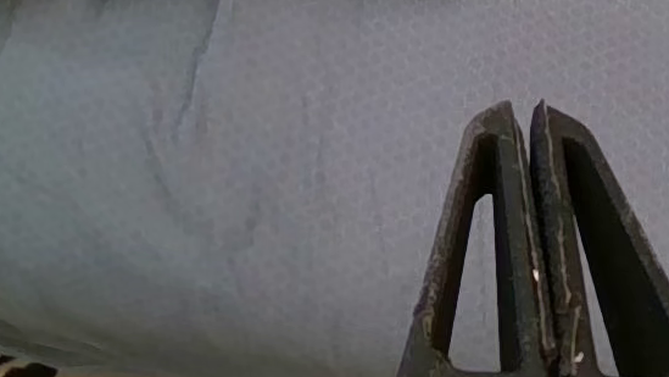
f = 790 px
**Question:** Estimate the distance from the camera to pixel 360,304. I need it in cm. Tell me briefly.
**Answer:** About 47 centimeters.

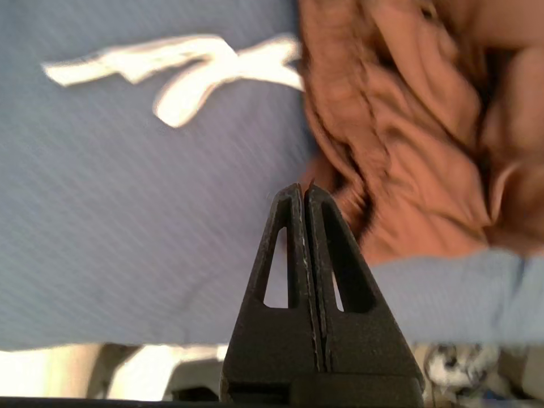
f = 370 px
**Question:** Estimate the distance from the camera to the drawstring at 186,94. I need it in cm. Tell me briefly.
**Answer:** About 24 centimeters.

